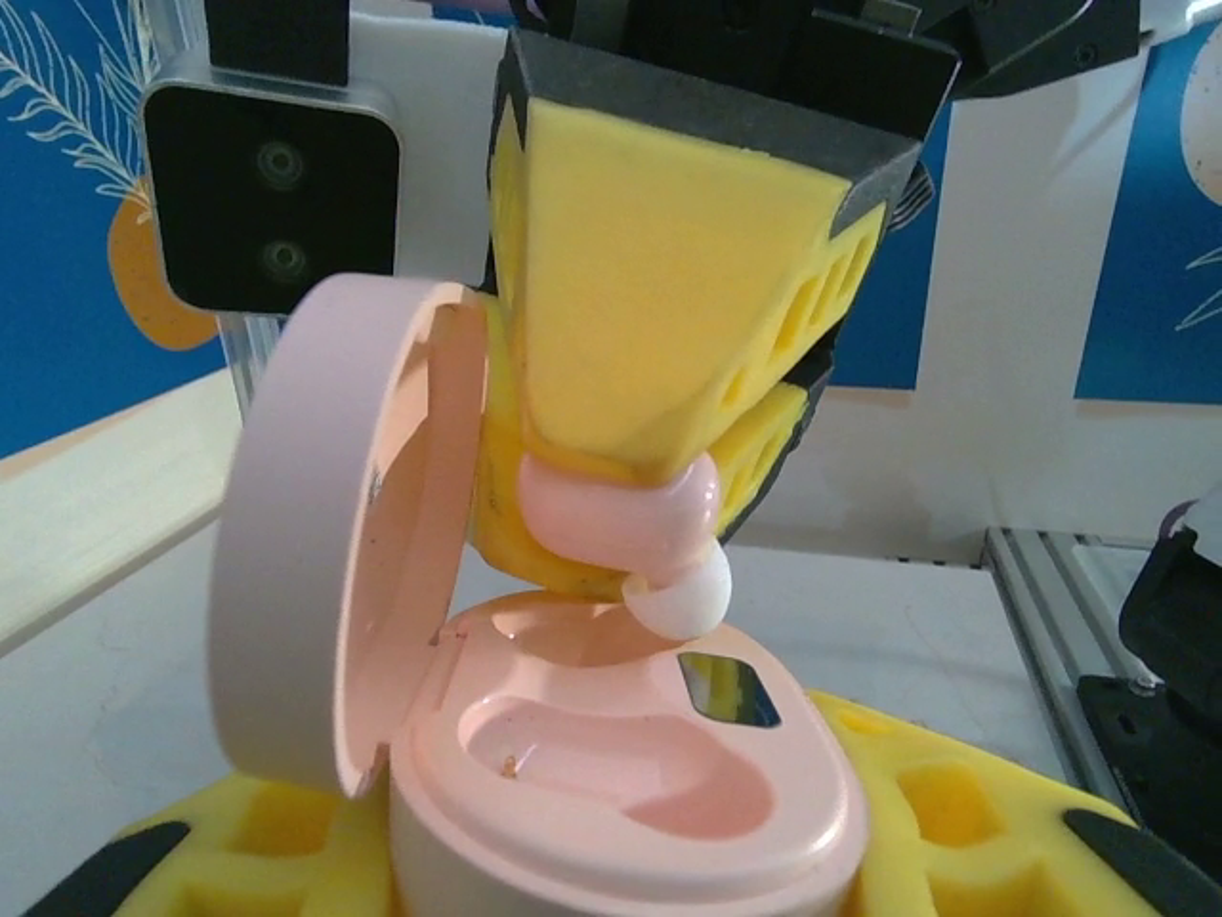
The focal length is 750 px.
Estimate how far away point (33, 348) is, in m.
0.57
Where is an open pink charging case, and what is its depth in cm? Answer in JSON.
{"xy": [631, 765], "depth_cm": 6.9}
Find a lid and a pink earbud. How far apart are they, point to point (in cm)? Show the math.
Lid: pixel (325, 554), depth ~ 5.4 cm
Pink earbud: pixel (621, 526), depth ~ 7.2 cm
Gap in the image plane ~ 2.2 cm
Depth gap = 7.2 - 5.4 = 1.8 cm
Distance = sqrt(gap in the image plane**2 + depth gap**2) = sqrt(2.2**2 + 1.8**2) = 2.8 cm
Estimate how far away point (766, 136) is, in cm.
8.2
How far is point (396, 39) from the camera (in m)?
0.14
